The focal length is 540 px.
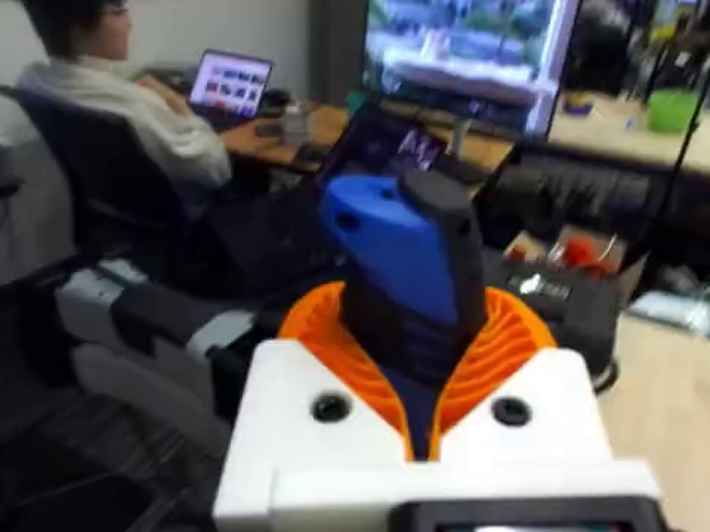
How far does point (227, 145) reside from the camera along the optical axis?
1.676m

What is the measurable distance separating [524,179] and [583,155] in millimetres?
703

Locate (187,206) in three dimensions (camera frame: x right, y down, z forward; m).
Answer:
(-0.474, -0.171, 1.587)

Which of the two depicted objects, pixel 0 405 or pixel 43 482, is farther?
pixel 0 405

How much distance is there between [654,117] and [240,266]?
1827 mm

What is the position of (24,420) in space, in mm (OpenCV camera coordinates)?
(-1032, 485, 1802)

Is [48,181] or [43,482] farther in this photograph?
[48,181]

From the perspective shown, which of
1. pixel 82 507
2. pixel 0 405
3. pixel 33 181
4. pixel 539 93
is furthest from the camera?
pixel 33 181

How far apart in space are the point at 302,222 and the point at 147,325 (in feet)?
2.107

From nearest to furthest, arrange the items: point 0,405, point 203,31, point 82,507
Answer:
point 82,507, point 0,405, point 203,31

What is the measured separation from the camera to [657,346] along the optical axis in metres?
0.793

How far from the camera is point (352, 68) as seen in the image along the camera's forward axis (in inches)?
117.54

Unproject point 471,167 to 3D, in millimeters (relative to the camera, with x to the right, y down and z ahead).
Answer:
(343, -291, 1568)

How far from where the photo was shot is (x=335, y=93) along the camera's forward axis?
122.90 inches

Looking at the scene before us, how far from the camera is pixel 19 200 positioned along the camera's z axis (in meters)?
2.131

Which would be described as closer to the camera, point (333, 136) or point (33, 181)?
point (333, 136)

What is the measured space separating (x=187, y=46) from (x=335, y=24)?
913mm

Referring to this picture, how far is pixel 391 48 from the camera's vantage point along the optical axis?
59.24 inches

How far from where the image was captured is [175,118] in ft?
4.771

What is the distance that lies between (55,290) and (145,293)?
0.083 meters

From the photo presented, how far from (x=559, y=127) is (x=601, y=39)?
63.87 inches

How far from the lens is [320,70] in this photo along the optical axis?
321.5 centimetres

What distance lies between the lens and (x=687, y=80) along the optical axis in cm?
237.3
